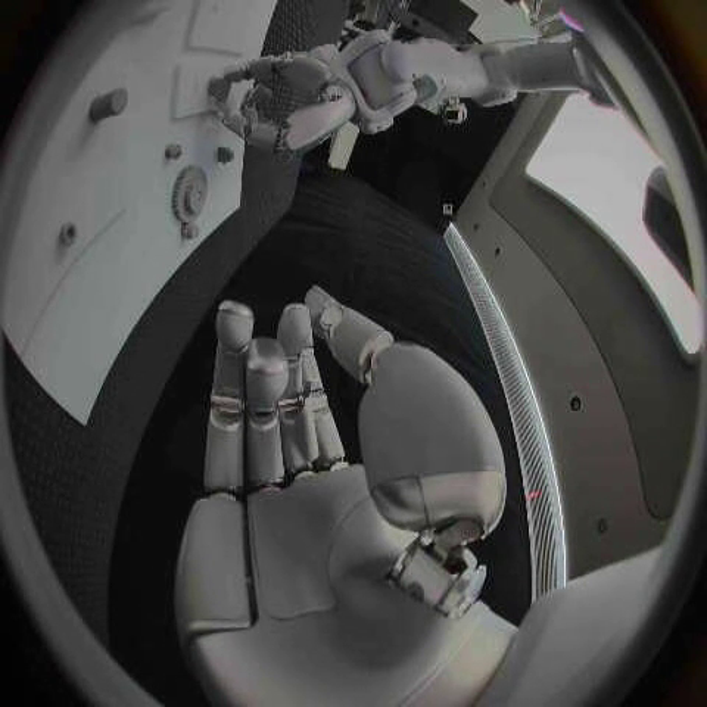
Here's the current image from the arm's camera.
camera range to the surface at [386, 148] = 1541 millimeters
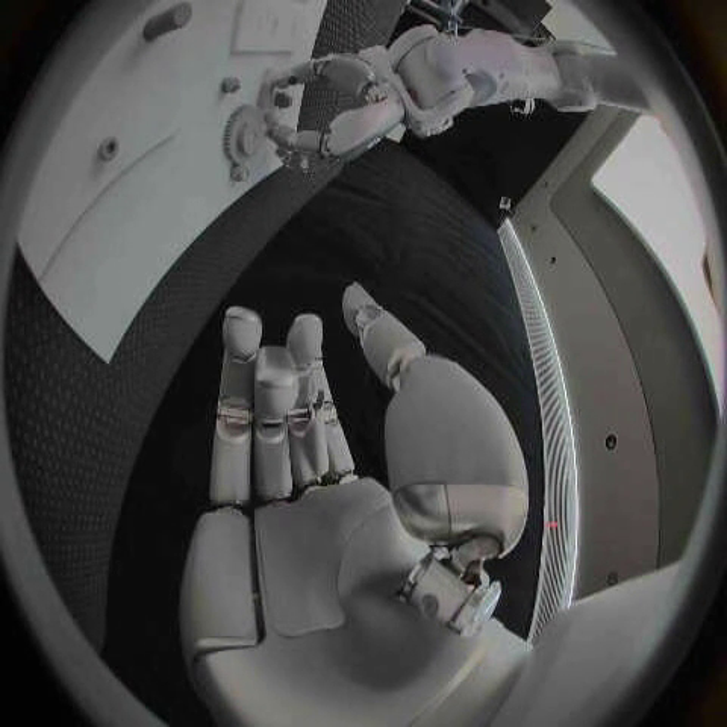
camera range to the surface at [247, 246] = 297 millimeters
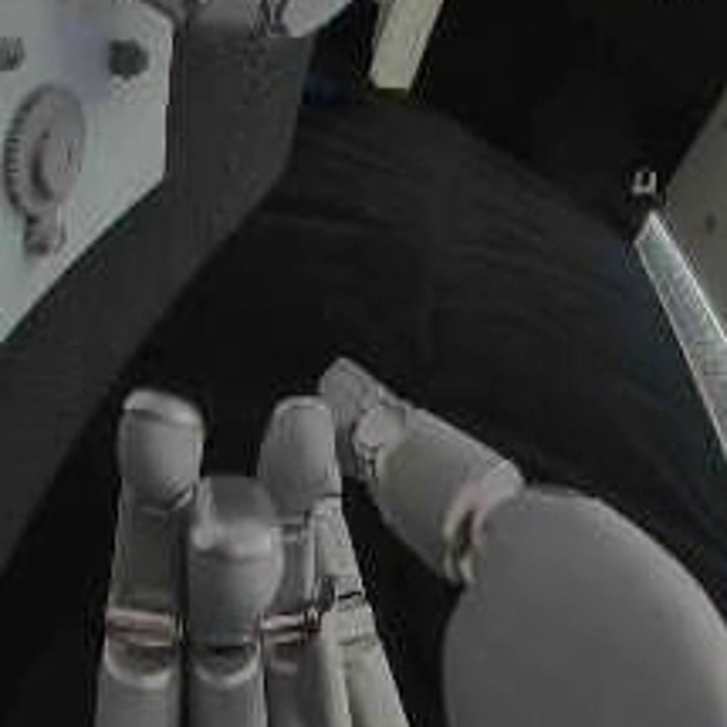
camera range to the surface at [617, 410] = 1185 millimeters
